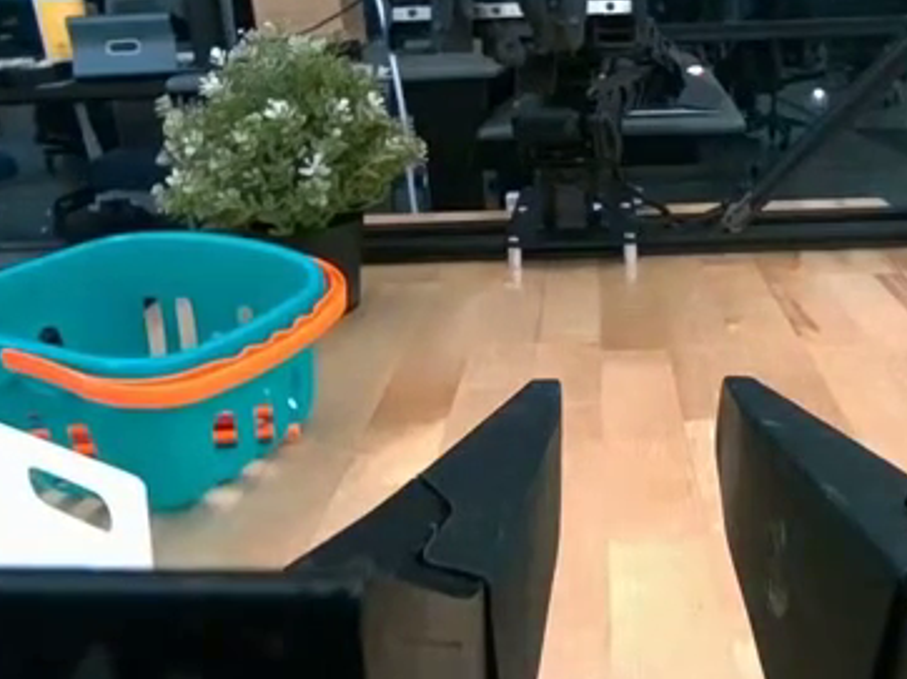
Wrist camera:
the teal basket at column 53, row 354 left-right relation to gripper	left
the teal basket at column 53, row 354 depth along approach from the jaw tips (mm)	235
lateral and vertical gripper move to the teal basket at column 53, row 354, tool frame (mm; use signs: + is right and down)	(-247, 103)
